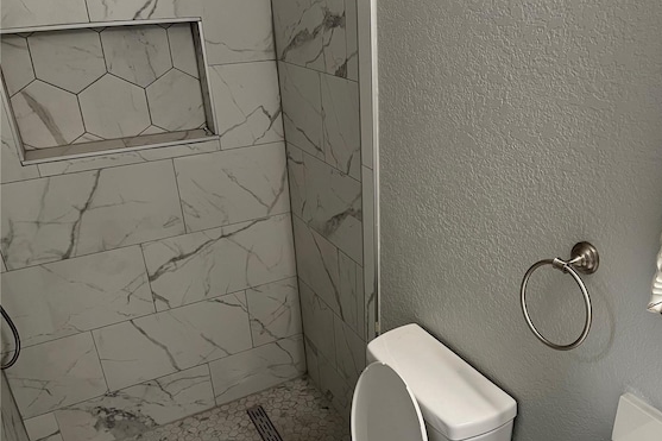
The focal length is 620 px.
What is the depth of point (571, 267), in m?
1.044
